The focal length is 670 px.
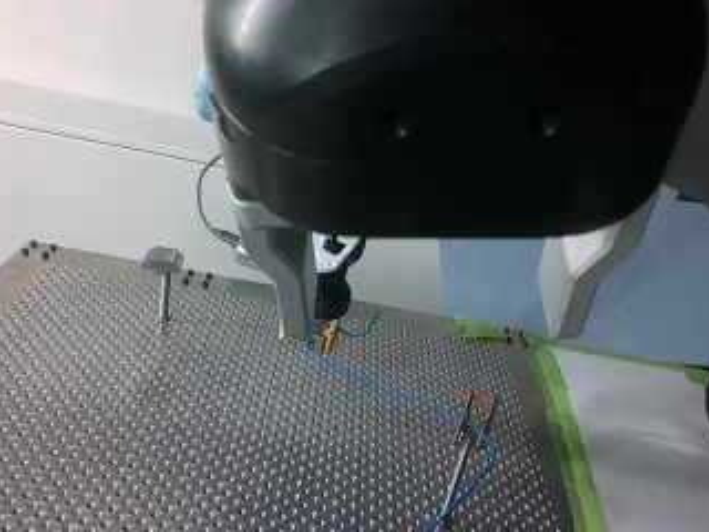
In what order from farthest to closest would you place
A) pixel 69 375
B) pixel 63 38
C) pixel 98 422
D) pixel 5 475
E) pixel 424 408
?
pixel 63 38, pixel 424 408, pixel 69 375, pixel 98 422, pixel 5 475

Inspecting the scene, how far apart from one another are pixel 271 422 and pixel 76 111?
1.061 metres

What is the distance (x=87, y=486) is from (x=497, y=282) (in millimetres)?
765

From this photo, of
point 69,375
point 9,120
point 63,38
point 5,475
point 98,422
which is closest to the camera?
point 5,475

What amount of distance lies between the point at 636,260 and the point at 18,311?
1.103 m

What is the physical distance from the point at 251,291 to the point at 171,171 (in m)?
0.526

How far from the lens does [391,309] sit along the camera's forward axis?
111.2 cm

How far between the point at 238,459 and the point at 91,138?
0.968 metres

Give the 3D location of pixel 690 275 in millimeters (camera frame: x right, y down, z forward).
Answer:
(663, 20, 1310)

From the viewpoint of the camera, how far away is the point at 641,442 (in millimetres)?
915

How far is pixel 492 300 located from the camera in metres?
1.177

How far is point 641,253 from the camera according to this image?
1.356 m

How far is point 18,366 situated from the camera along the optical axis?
2.658 ft

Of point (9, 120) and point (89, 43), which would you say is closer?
point (9, 120)

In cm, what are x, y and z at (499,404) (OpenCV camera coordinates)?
(20.2, 19.3, 92.3)

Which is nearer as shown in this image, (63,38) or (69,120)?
(69,120)

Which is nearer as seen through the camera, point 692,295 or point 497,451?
point 497,451

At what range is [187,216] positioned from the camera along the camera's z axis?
152.7cm

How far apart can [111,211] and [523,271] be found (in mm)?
913

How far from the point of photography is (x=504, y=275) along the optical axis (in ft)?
3.965

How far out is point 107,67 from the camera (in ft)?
5.327

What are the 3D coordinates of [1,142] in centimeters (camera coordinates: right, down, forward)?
(-74.8, -26.0, 147.4)

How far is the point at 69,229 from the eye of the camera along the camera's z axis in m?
1.556
